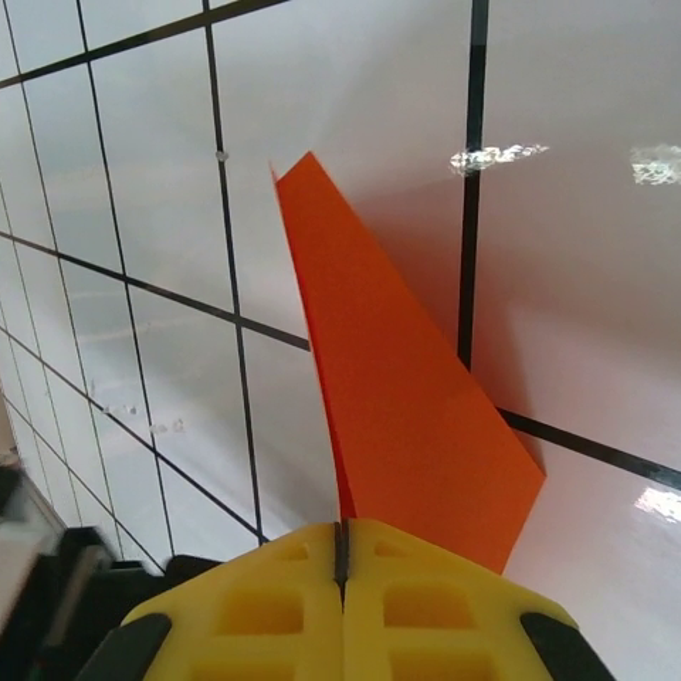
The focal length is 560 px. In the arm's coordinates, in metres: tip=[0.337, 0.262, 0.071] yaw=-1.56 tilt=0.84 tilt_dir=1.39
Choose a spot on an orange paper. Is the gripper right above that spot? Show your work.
Orange paper: at (430, 460)
Where the gripper would land: (503, 451)
Offset right in the picture ≈ -0.008 m
Offset up in the picture ≈ 0.001 m
Picture right, in the arm's axes = (cos(yaw), sin(yaw)) = (cos(-1.56), sin(-1.56)) = (0.011, -1.000)
Picture up, in the arm's axes = (-sin(yaw), cos(yaw)) = (1.000, 0.011)
Move = offset right * picture right + offset up * picture up = -0.008 * (0.011, -1.000) + 0.001 * (1.000, 0.011) = (0.001, 0.008) m
New position = tip + move = (0.337, 0.262) + (0.001, 0.008) = (0.338, 0.270) m
Length of the move = sqrt(0.001^2 + 0.008^2) = 0.008 m
Lined up (within 0.02 m)? 0.008 < 0.02, so yes
